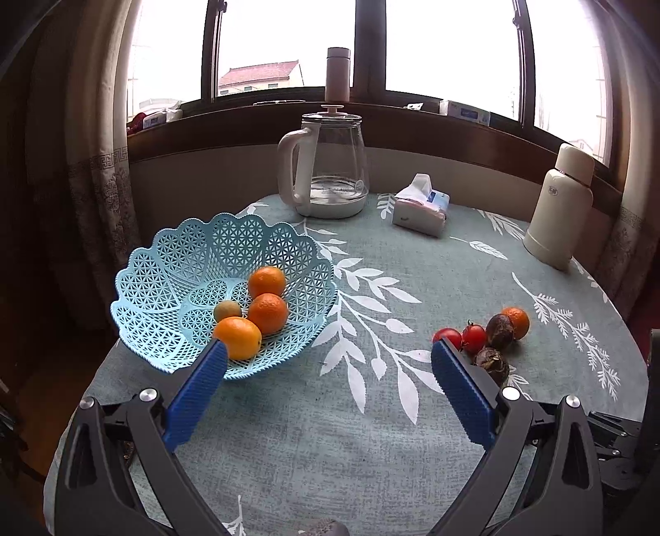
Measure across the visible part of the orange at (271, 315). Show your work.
Physical size ≈ 3.6 cm
Edges: (255, 298), (282, 326)
Size in pixels = √((282 − 255)² + (326 − 298)²) = 39 px
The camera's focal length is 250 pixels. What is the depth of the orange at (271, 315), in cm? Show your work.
Depth = focal length × physical size ÷ size in pixels = 250 × 3.6 ÷ 39 = 23.1 cm
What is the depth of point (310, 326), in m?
0.210
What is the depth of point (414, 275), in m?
0.320
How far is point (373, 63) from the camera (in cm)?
56.9
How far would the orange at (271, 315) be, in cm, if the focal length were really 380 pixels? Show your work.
Depth = focal length × physical size ÷ size in pixels = 380 × 3.6 ÷ 39 = 35.1 cm
